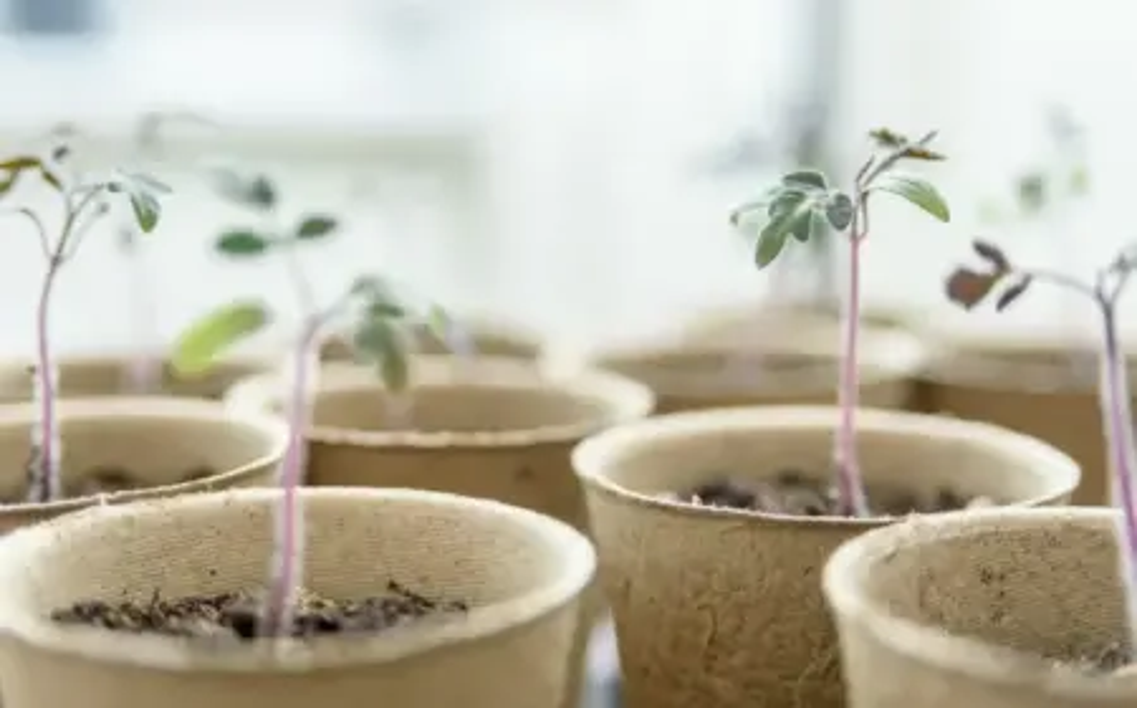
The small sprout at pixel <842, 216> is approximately four centimetres in width.
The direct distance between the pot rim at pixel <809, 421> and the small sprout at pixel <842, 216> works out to ten centimetres.
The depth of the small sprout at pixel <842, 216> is thirty-nine centimetres.
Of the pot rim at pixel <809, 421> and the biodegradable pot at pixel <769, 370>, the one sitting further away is the biodegradable pot.
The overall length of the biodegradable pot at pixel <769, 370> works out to seven centimetres.
